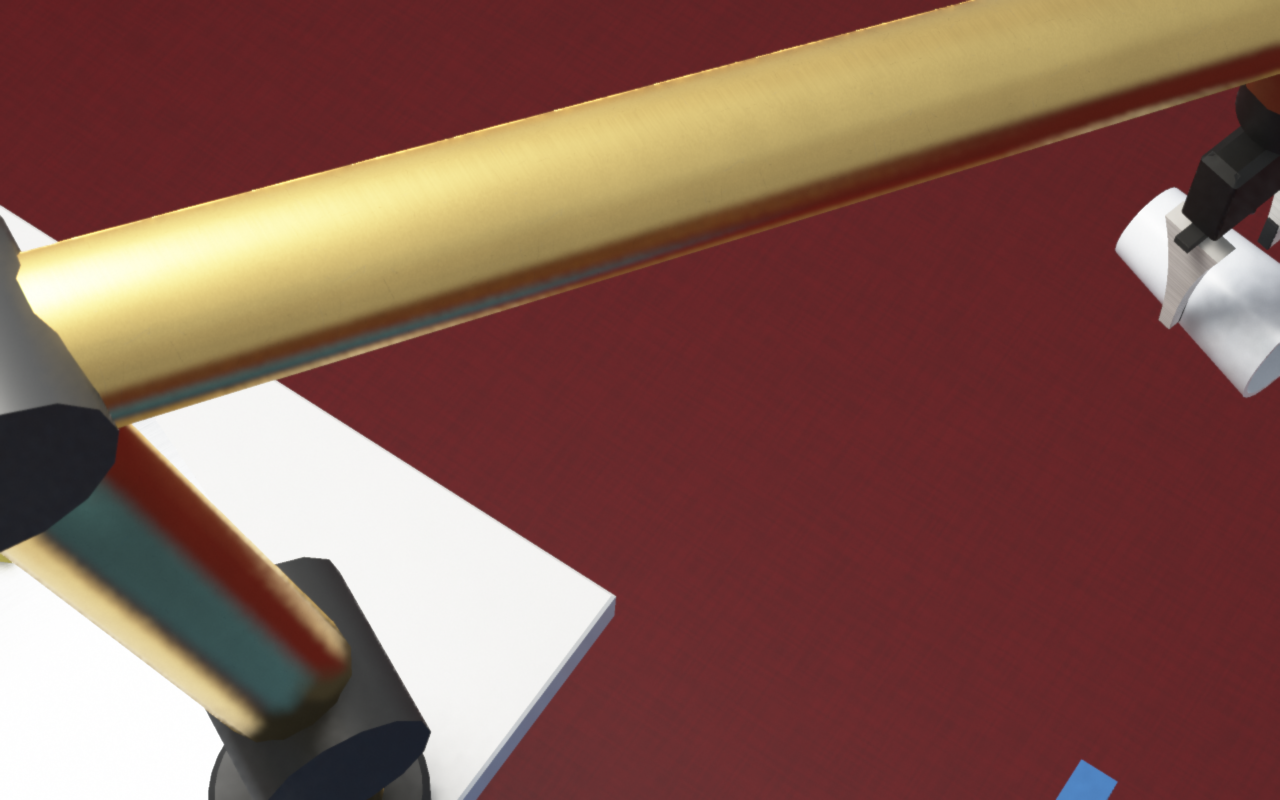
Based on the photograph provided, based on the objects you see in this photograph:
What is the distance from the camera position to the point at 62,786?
1.408 meters

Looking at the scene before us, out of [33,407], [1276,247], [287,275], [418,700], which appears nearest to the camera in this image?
[33,407]

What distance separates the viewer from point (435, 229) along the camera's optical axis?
3.120 ft

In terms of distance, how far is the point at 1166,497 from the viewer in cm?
244.0

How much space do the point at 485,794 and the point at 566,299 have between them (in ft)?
1.598

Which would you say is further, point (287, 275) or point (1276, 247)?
point (1276, 247)

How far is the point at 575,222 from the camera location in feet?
3.218

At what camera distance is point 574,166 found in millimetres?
982

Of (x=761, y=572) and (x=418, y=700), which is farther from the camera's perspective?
(x=761, y=572)

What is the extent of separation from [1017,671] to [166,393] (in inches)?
60.62

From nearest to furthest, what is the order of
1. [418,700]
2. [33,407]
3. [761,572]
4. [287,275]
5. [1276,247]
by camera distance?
[33,407] < [287,275] < [418,700] < [761,572] < [1276,247]

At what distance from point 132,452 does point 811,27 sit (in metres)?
1.776

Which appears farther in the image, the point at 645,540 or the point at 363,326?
the point at 645,540

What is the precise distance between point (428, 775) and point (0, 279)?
0.568 meters

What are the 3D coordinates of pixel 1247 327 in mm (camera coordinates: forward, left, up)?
(1427, -318, 38)

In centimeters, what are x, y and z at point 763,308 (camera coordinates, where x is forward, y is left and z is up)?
(251.6, -11.4, 8.5)

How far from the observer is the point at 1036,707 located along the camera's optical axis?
233.7 centimetres

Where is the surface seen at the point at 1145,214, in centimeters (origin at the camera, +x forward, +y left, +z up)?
(146.1, -27.1, 10.0)

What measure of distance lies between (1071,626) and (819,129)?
140.8 cm

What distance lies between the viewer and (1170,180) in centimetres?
260.4

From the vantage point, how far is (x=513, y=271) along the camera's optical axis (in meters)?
0.973

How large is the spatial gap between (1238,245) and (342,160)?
128.3 centimetres

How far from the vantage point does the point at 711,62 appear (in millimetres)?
2647
